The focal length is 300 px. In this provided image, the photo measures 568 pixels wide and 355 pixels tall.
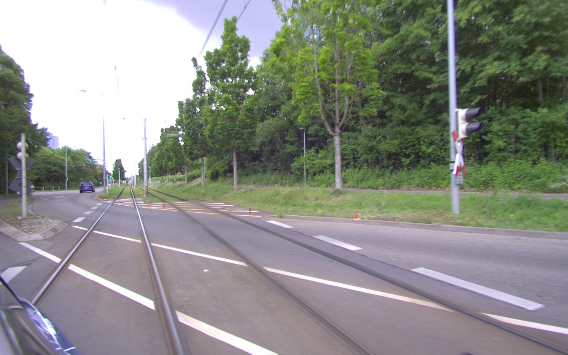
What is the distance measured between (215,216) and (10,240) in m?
5.86

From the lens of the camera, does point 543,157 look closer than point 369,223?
No

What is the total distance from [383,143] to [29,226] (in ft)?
49.7

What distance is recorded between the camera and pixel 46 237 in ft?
25.5

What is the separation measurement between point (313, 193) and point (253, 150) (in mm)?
19016

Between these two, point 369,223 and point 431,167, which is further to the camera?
point 431,167

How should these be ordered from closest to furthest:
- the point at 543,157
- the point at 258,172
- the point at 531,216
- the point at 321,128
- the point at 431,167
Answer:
the point at 531,216, the point at 543,157, the point at 431,167, the point at 321,128, the point at 258,172

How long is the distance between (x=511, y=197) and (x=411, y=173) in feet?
22.9

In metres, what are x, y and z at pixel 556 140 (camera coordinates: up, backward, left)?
(1.27, -10.91, -10.22)

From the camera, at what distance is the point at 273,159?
26020 millimetres

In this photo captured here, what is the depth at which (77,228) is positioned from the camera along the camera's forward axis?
939 centimetres

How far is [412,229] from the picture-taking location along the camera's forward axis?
7.24 metres

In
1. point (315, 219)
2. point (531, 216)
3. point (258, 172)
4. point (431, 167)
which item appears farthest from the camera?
point (258, 172)

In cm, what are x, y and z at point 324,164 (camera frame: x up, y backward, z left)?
(80, -1970, -300)

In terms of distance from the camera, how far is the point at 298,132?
2397 centimetres

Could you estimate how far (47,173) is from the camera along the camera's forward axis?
232ft

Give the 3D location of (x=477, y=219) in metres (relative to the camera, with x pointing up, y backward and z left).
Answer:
(-1.04, -7.25, -4.85)

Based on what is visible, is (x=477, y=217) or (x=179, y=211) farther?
(x=179, y=211)

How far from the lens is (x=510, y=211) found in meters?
7.48

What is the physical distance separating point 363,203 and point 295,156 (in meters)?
12.6

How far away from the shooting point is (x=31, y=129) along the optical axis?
37210 mm

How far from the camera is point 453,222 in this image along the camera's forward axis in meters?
7.31

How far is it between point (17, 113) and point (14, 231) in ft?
100.0
